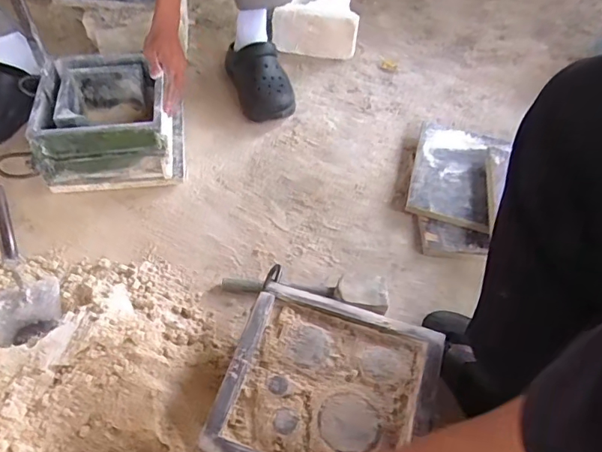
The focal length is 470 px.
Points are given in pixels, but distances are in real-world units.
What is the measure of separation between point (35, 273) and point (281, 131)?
54.3 cm

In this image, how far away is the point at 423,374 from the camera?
58.3cm

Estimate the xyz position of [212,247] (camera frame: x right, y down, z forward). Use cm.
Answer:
(-15.5, 3.8, 81.7)

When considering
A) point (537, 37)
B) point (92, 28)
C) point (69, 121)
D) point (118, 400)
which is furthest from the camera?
point (537, 37)

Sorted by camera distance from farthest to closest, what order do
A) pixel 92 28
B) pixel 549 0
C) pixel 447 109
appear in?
1. pixel 549 0
2. pixel 447 109
3. pixel 92 28

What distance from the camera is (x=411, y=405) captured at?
0.571 m

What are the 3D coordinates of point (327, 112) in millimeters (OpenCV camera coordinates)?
(53, -242, 1055)

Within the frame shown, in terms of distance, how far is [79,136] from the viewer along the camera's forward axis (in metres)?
0.761

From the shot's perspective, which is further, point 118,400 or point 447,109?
point 447,109

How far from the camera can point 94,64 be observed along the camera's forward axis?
0.861m

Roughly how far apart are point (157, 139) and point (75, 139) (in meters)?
0.138

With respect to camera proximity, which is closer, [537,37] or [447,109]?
[447,109]

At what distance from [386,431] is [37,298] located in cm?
53.7

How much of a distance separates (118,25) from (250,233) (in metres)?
0.568

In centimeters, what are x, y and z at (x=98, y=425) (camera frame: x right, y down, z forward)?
(-26.5, 26.2, 58.1)

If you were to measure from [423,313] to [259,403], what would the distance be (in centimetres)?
34.8

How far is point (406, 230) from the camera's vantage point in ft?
2.900

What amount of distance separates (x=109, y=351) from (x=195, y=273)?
21.7cm

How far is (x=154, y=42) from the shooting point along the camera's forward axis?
861mm

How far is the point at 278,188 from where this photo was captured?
0.909 metres

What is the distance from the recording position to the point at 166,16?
84.9cm

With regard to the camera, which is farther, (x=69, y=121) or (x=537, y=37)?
(x=537, y=37)

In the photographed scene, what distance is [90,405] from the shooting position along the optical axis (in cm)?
58.4
